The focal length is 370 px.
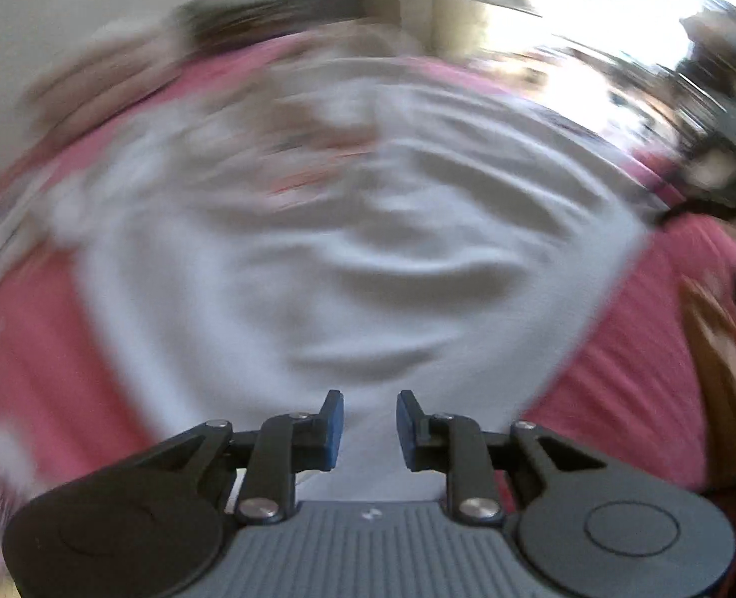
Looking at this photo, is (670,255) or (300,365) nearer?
(300,365)

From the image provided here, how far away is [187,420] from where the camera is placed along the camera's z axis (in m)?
0.212

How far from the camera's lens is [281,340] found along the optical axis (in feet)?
0.821

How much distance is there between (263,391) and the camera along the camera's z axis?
8.99 inches

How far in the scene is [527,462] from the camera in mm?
73

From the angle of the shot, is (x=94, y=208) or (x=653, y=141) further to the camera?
(x=653, y=141)

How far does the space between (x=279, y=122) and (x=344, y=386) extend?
1.099 ft

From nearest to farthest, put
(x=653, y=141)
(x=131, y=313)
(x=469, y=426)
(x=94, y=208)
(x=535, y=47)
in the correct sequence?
1. (x=469, y=426)
2. (x=131, y=313)
3. (x=94, y=208)
4. (x=653, y=141)
5. (x=535, y=47)

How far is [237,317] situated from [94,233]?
0.230 m

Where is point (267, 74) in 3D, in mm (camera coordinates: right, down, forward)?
(-143, -321, 451)

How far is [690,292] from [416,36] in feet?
5.860

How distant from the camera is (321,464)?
0.094 metres

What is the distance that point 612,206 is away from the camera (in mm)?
306

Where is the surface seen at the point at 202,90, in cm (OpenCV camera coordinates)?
(-30.6, -39.0, 56.6)

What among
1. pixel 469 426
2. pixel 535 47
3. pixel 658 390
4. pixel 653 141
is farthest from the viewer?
pixel 535 47

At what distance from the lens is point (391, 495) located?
0.628 feet

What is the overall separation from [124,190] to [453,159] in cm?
38.0

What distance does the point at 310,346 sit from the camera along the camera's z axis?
0.246 metres

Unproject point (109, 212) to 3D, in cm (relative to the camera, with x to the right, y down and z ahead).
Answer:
(-30.0, -10.4, 35.2)

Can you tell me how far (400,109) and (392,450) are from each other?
1.167 feet

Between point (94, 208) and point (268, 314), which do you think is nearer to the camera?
point (268, 314)

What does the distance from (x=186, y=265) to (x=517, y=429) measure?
11.45 inches

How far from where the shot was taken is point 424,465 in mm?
97
